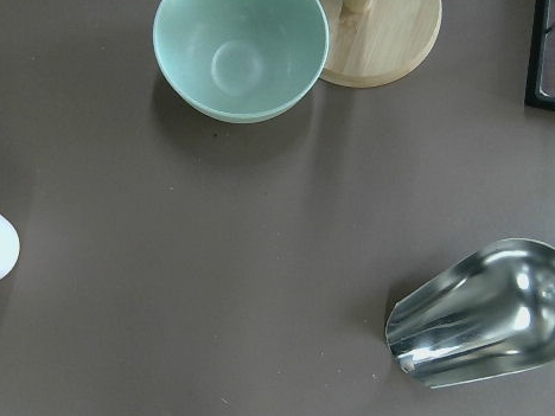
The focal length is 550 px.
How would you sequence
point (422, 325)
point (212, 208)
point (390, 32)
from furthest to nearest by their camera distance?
point (390, 32), point (212, 208), point (422, 325)

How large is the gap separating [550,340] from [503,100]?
0.210 metres

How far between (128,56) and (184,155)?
0.335ft

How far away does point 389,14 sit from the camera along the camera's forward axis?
0.487 meters

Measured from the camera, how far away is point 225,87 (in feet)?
1.528

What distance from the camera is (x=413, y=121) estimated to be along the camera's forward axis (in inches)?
18.85

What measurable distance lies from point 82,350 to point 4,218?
0.119 m

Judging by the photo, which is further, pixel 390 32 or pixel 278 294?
pixel 390 32

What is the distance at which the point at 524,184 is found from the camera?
472mm

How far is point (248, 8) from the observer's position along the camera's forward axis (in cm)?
46.5

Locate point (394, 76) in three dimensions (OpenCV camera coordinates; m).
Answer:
(0.102, -0.114, 0.482)

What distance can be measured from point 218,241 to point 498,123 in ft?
0.865

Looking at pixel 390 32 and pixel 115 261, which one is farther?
pixel 390 32

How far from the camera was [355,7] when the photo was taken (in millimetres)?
480

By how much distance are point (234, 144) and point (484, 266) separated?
224 millimetres

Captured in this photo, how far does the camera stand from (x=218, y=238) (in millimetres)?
449

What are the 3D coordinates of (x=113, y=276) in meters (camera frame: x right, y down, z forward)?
(-0.132, 0.055, 0.438)

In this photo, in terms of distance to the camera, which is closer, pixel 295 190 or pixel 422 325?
pixel 422 325

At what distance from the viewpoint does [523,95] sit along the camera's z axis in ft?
1.605

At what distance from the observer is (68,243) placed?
1.452ft

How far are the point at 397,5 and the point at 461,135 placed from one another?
12.8cm

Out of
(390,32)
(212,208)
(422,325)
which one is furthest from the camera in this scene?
(390,32)

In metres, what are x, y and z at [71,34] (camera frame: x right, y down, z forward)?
(-0.178, -0.150, 0.481)
